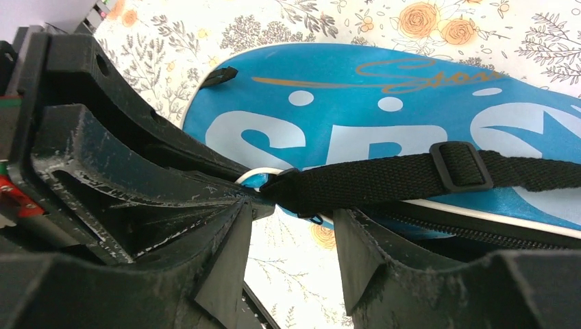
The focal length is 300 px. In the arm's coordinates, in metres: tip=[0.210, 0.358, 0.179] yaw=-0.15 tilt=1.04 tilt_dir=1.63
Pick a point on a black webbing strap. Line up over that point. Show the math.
Black webbing strap: at (456, 169)
Spot straight below the gripper: (347, 205)
Gap right in the image ≈ 0.074 m
Gap up in the image ≈ 0.013 m
Image right, in the arm's axes = (cos(yaw), sin(yaw)) = (cos(-0.15), sin(-0.15)) = (0.989, -0.149)
Image up, in the arm's axes = (-sin(yaw), cos(yaw)) = (0.149, 0.989)
Move = gap right × image right + gap up × image up = 0.074 × (0.989, -0.149) + 0.013 × (0.149, 0.989) = (0.075, 0.002) m
New position = tip + move = (0.210, 0.358) + (0.075, 0.002) = (0.285, 0.360) m
Distance to move = √(0.075² + 0.002²) = 0.075 m
Lined up before moving (within 0.02 m)? 0.075 ≥ 0.02, so no
